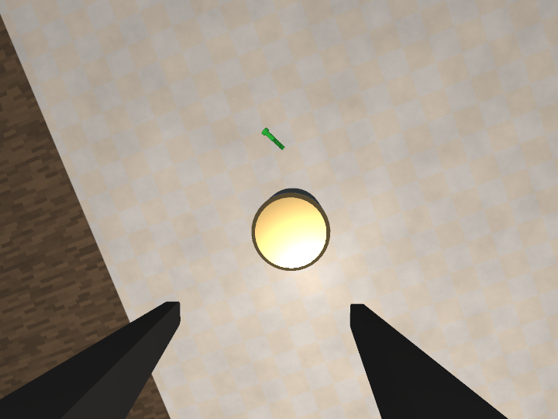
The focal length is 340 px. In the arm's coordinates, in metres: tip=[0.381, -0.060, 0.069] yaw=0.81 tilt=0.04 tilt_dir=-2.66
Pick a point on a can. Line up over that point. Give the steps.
Can: at (291, 230)
Spot straight below the gripper: (280, 248)
Error right in the image ≈ 0.010 m
Error up in the image ≈ 0.017 m
Image right, in the arm's axes = (cos(yaw), sin(yaw)) = (cos(0.81), sin(0.81)) = (0.689, 0.724)
Image up, in the arm's axes = (-sin(yaw), cos(yaw)) = (-0.724, 0.689)
Move = error right · image right + error up · image up = 0.010 · (0.689, 0.724) + 0.017 · (-0.724, 0.689) = (-0.005, 0.019) m
Goal = tip + move = (0.381, -0.060) + (-0.005, 0.019) = (0.376, -0.041) m
Distance to move = √((-0.005)² + 0.019²) = 0.01965 m
Lined up to begin with (within 0.02 m)? 0.01965 < 0.02, so yes
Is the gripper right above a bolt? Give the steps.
Bolt: at (272, 138)
Spot straight below the gripper: (280, 248)
Error right in the image ≈ -0.016 m
Error up in the image ≈ 0.110 m
Image right, in the arm's axes = (cos(yaw), sin(yaw)) = (cos(0.81), sin(0.81)) = (0.689, 0.724)
Image up, in the arm's axes = (-sin(yaw), cos(yaw)) = (-0.724, 0.689)
Move = error right · image right + error up · image up = -0.016 · (0.689, 0.724) + 0.110 · (-0.724, 0.689) = (-0.091, 0.064) m
Goal = tip + move = (0.381, -0.060) + (-0.091, 0.064) = (0.290, 0.004) m
Distance to move = √((-0.091)² + 0.064²) = 0.111 m
Lined up (within 0.02 m)? 0.111 ≥ 0.02, so no
